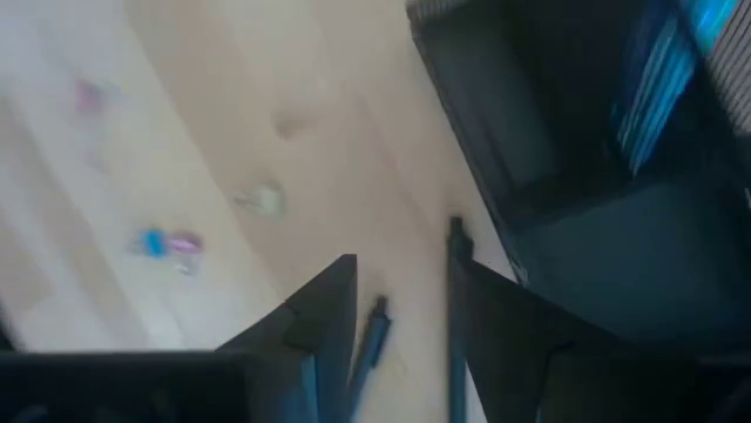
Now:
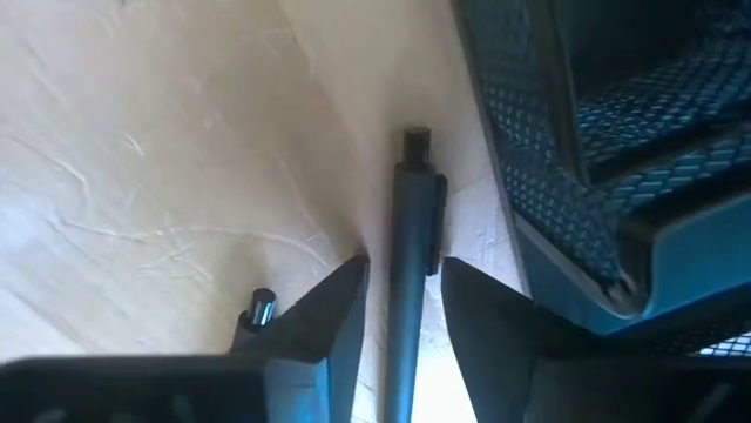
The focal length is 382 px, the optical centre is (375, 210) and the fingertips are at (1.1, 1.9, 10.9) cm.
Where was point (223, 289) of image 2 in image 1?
[364, 296]
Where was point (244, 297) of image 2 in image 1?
[373, 300]
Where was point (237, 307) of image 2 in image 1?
[370, 305]
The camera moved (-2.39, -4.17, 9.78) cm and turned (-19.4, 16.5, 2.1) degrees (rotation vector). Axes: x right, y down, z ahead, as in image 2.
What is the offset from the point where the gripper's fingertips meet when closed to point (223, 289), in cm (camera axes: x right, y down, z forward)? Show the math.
Same point in image 1: (364, 296)
Lens distortion: small
With the camera's turn undone = (364, 296) rotated by (19.4, -16.5, -2.1) degrees = (251, 168)
Disparity in y = 168 − 289 = -121 px
Pixels from centre = 168 − 210 = -42 px
Depth = (focal length × move down − pixels from centre × move ahead) / disparity = (382 × (-4.17) − (-42) × 9.78) / (-121) = (-1592.94 − (-410.76)) / (-121) = -1182.18 / (-121) = 9.8 cm
Right of the camera = (x − centre x) × depth / focal length = (223 − 375) × 9.8 / 382 = -3.9 cm
Down from the camera = (y − centre y) × depth / focal length = (289 − 210) × 9.8 / 382 = 2.0 cm
From the fingertips = (right, down, depth) − fingertips = (-3.9, 2.0, 9.8) − (1.1, 1.9, 10.9) = (-5.0, 0.1, -1.1) cm
Between the fingers? maybe
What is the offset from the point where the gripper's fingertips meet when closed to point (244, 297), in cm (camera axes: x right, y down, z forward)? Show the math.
Same point in image 1: (373, 300)
Lens distortion: small
With the camera's turn undone = (373, 300) rotated by (19.4, -16.5, -2.1) degrees = (261, 171)
Disparity in y = 171 − 297 = -126 px
Pixels from centre = 171 − 210 = -39 px
Depth = (focal length × move down − pixels from centre × move ahead) / disparity = (382 × (-4.17) − (-39) × 9.78) / (-126) = (-1592.94 − (-381.42)) / (-126) = -1211.52 / (-126) = 9.6 cm
Right of the camera = (x − centre x) × depth / focal length = (244 − 375) × 9.6 / 382 = -3.3 cm
Down from the camera = (y − centre y) × depth / focal length = (297 − 210) × 9.6 / 382 = 2.2 cm
From the fingertips = (right, down, depth) − fingertips = (-3.3, 2.2, 9.6) − (1.1, 1.9, 10.9) = (-4.4, 0.3, -1.3) cm
Between the fingers? maybe
